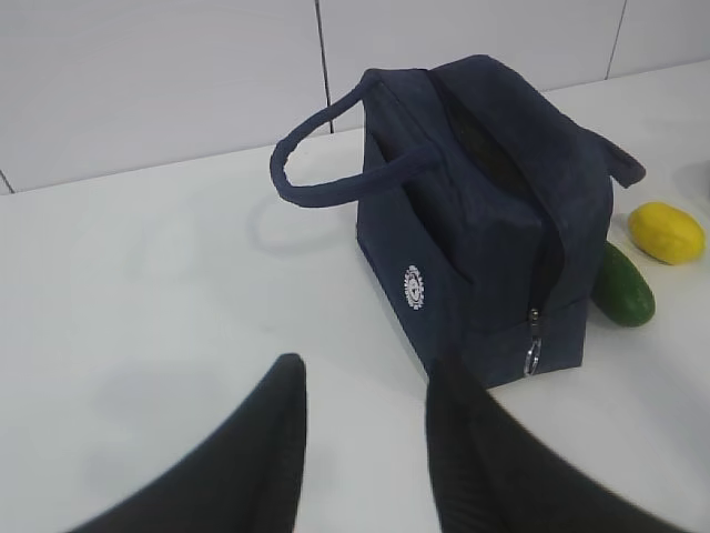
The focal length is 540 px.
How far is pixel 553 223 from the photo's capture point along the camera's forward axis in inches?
13.36

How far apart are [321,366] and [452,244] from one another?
174mm

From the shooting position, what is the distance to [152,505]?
0.218 ft

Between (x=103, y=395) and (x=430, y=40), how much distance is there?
53.2 centimetres

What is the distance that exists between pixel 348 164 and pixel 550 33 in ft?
1.055

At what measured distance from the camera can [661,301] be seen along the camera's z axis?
496 millimetres

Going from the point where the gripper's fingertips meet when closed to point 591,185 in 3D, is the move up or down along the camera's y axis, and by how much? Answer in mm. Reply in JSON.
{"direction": "up", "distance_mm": 75}

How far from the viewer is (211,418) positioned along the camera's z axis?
433 millimetres

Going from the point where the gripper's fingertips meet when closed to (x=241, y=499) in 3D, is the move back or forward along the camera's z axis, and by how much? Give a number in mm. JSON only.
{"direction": "back", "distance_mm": 52}

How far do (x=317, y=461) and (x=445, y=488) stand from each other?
328mm

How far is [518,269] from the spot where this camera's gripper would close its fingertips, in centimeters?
25.3

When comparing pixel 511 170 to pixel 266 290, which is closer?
pixel 511 170

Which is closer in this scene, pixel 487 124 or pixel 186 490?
pixel 186 490

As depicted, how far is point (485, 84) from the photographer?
41.5cm

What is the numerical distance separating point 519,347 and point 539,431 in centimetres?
7.1

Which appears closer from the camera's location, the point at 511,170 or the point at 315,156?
the point at 511,170

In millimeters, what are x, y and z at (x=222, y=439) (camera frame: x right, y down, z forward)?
(-20, 29, 83)

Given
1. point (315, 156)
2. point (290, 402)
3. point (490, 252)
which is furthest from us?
point (315, 156)

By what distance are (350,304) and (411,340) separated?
0.072m

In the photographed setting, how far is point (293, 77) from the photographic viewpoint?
0.657 metres

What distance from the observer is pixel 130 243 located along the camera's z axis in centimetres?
58.6

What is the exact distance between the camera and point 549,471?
0.074 metres

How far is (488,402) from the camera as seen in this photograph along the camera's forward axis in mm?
94

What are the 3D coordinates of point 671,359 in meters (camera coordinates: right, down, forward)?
(0.259, 0.091, 0.451)

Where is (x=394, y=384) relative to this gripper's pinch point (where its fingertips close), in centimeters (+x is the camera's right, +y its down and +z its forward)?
(2.9, 7.6, 32.6)

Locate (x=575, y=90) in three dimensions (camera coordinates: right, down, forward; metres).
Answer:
(0.308, -0.221, 0.771)

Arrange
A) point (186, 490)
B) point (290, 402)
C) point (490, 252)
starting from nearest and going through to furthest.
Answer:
1. point (186, 490)
2. point (290, 402)
3. point (490, 252)
